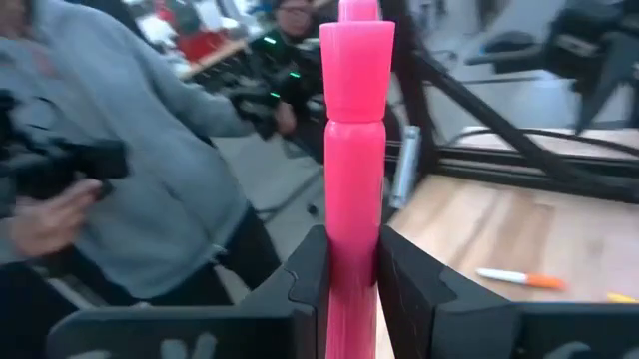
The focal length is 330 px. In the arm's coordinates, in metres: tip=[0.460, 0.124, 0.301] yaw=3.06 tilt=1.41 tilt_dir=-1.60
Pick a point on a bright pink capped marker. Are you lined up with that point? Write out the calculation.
Bright pink capped marker: pixel (353, 150)
Spot straight below the gripper: (352, 236)
Offset right in the picture ≈ 0.009 m
Offset up in the picture ≈ -0.006 m (measured in the arm's xy plane; from this camera angle, the point appears above the landing spot)
Picture right, in the arm's axes = (cos(yaw), sin(yaw)) = (cos(3.06), sin(3.06)) = (-0.997, 0.082)
Picture up, in the arm's axes = (-sin(yaw), cos(yaw)) = (-0.082, -0.997)
Move = offset right × picture right + offset up × picture up = 0.009 × (-0.997, 0.082) + (-0.006) × (-0.082, -0.997) = (-0.008, 0.007) m
Goal = tip + move = (0.460, 0.124) + (-0.008, 0.007) = (0.452, 0.131) m
Distance to move = √((-0.008)² + 0.007²) = 0.011 m
Lined up (within 0.02 m)? 0.011 < 0.02, so yes
